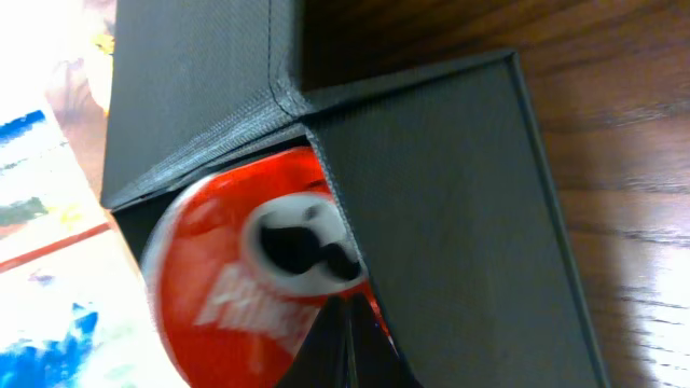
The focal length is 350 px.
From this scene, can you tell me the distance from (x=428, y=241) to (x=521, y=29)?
2.57 inches

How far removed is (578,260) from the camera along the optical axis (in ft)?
0.352

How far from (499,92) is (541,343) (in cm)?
6.9

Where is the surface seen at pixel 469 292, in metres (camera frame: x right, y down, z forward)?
(0.030, 0.024, 0.082)

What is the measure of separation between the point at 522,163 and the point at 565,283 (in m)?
0.040

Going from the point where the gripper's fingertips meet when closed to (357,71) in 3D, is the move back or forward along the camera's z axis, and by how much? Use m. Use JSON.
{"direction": "forward", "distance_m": 0.041}

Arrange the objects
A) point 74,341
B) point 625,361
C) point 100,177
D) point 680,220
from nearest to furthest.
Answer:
1. point 680,220
2. point 625,361
3. point 100,177
4. point 74,341

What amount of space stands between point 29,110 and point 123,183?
99.3cm

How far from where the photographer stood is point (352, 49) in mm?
134

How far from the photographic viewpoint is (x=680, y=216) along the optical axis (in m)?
0.087

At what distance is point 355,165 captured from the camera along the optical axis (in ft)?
0.220

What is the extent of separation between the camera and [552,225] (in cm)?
10.1

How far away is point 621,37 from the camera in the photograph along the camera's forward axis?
0.268 feet

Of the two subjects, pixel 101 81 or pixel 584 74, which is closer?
pixel 584 74

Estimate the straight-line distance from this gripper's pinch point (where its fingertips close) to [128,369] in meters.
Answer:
1.185

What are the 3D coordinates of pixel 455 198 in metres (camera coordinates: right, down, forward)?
(0.026, 0.002, 0.081)

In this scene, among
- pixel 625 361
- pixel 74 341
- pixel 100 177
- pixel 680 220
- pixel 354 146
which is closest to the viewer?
pixel 354 146

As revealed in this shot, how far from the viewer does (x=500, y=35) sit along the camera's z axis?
98 millimetres

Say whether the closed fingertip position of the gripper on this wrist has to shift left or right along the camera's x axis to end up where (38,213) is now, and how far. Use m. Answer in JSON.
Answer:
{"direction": "left", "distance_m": 0.763}

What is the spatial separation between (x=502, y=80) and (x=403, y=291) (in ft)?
0.205

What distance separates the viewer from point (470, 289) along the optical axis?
0.270 feet

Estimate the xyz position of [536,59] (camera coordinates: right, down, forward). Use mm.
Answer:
(53, -36, 95)

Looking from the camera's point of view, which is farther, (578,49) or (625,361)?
(625,361)

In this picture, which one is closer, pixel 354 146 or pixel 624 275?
pixel 354 146

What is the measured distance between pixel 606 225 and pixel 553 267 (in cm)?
1.9

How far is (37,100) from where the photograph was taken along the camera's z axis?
2.834 feet

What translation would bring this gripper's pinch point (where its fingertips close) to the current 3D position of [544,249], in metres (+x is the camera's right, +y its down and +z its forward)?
(0.058, -0.019, 0.004)
